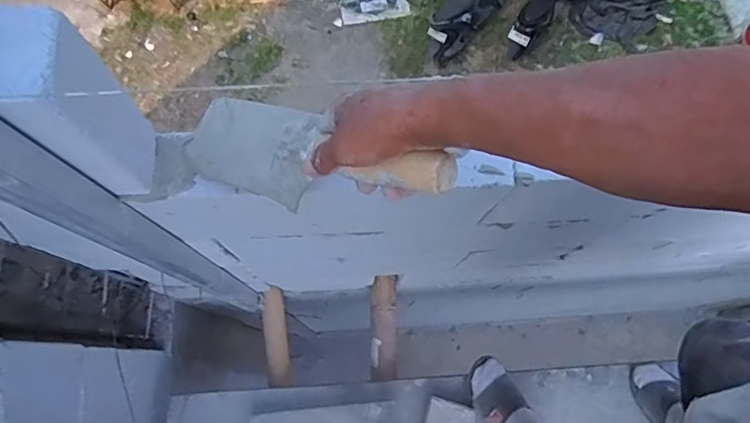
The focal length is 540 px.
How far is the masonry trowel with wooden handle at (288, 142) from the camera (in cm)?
47.6
